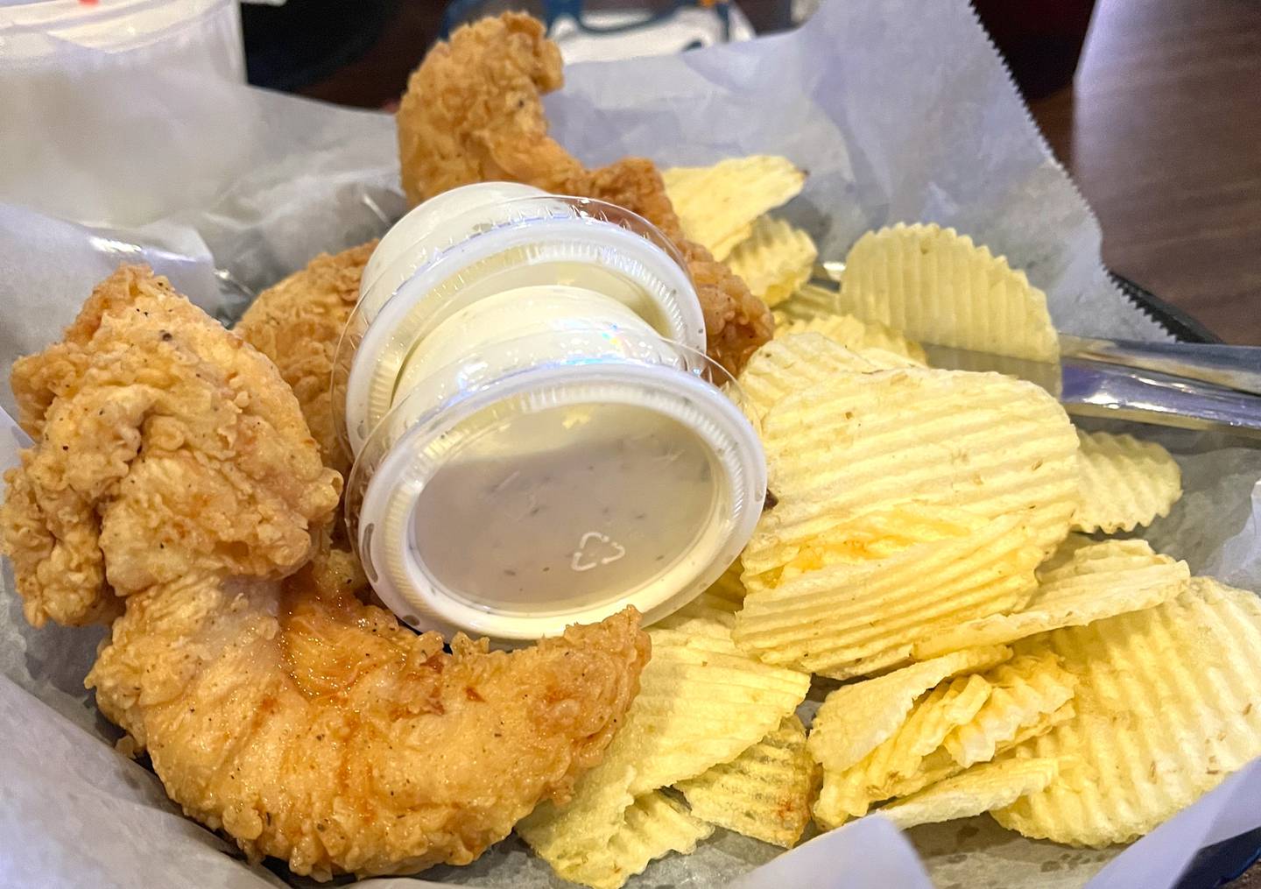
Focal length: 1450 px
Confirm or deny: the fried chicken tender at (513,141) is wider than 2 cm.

Yes

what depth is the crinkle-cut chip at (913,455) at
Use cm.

24.5 cm

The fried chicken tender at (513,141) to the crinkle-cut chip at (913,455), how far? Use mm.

106 mm

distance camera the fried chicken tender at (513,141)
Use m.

0.293 m

